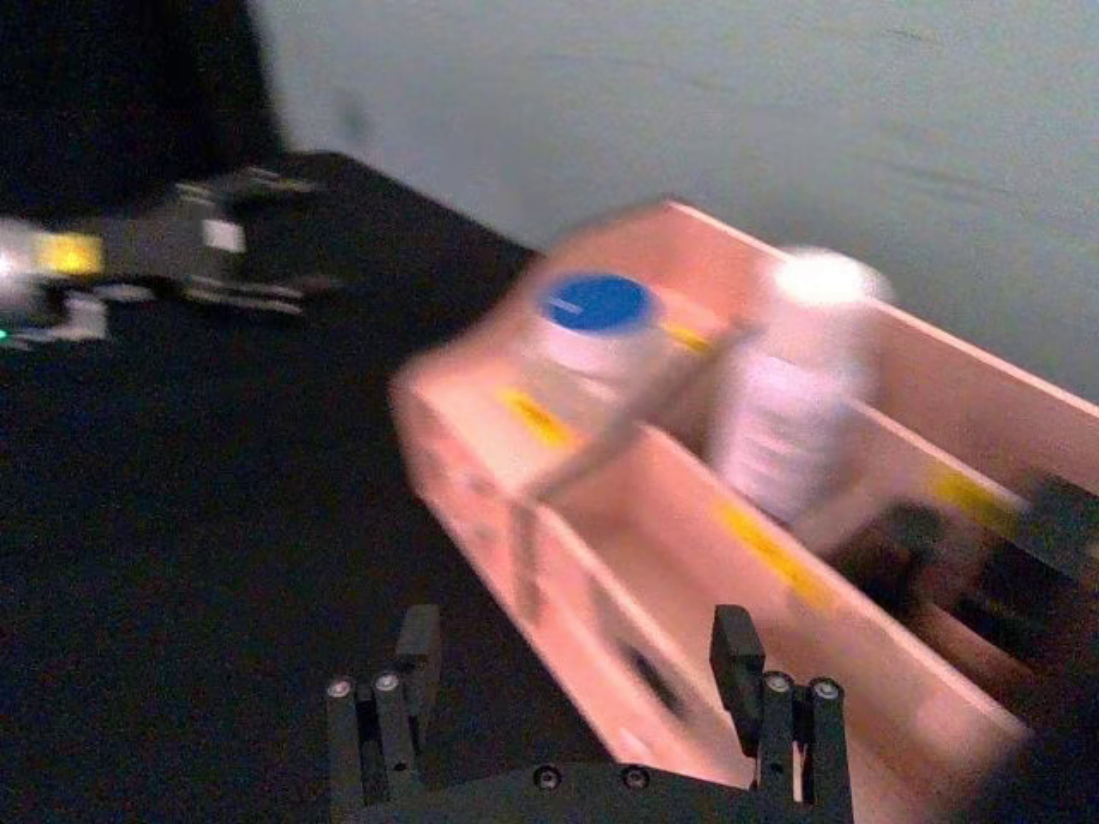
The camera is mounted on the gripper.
What's the minimum gripper opening that fits around the bottle at (792, 381)? Report lengths in centimeters.
4.6 cm
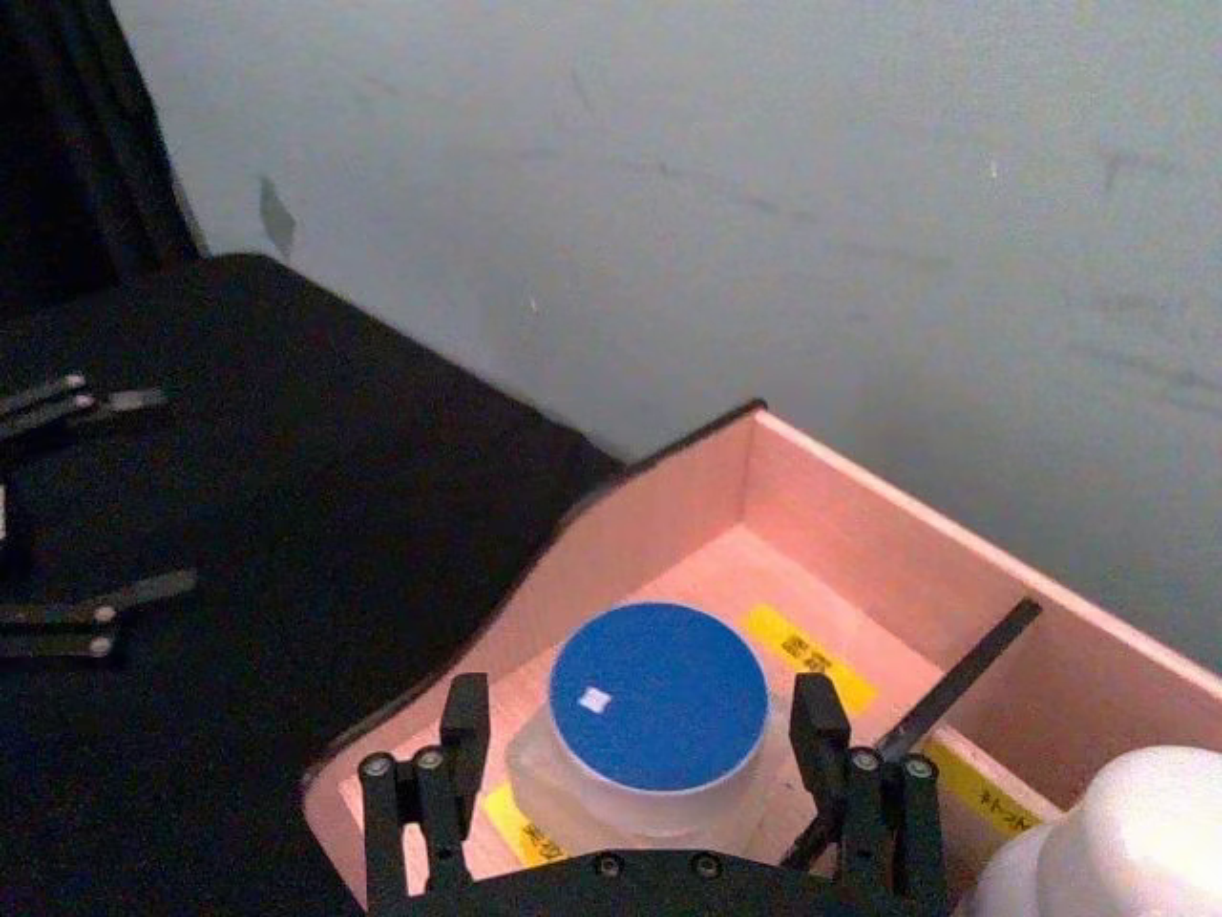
What's the minimum gripper opening that fits around the blue lid at (659, 692)? Report lengths in centimeters.
5.0 cm
